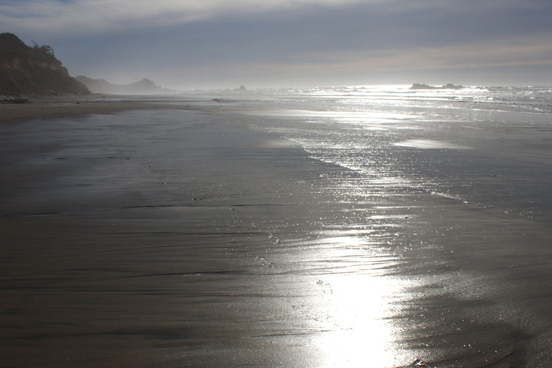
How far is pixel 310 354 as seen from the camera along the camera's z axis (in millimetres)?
2472

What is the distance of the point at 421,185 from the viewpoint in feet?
22.3

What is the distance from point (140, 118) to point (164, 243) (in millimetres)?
16955

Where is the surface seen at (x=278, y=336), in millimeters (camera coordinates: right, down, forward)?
(16, 925, 2657)

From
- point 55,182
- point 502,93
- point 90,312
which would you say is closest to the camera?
point 90,312

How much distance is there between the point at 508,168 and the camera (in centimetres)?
807

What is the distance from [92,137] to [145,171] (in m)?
5.95

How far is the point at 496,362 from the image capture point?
237cm

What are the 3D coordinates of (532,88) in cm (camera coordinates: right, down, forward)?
(4149, -1543, 7043)

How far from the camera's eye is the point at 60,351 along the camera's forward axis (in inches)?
98.4

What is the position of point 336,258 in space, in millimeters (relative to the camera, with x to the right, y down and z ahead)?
(540, 664, 3888)

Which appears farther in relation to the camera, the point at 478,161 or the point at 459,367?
the point at 478,161

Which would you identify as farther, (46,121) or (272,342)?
(46,121)

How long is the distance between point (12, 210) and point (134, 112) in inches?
794

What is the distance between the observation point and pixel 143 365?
2.37m

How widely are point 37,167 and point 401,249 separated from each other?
6.90 meters

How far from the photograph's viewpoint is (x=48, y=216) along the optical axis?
5.14m

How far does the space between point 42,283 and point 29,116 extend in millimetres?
19650

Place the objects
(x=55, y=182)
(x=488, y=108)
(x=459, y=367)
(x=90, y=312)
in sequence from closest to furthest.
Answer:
(x=459, y=367)
(x=90, y=312)
(x=55, y=182)
(x=488, y=108)

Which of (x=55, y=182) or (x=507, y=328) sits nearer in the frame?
(x=507, y=328)

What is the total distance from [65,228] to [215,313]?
2.57m

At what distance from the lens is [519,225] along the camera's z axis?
15.8 ft

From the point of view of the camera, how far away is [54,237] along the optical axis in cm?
444
